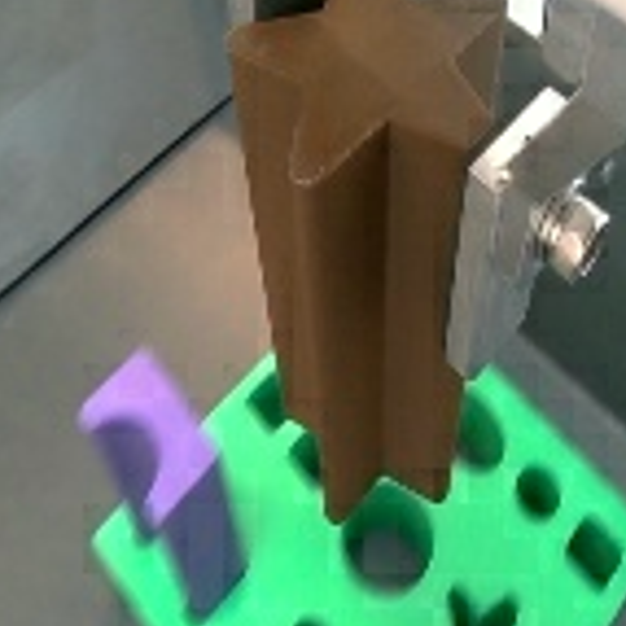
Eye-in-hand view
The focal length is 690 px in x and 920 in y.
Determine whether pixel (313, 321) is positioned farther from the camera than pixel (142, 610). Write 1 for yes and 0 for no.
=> 0
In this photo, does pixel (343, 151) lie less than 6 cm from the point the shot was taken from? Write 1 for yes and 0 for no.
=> 0
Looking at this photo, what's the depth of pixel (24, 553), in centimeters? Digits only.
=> 44.2
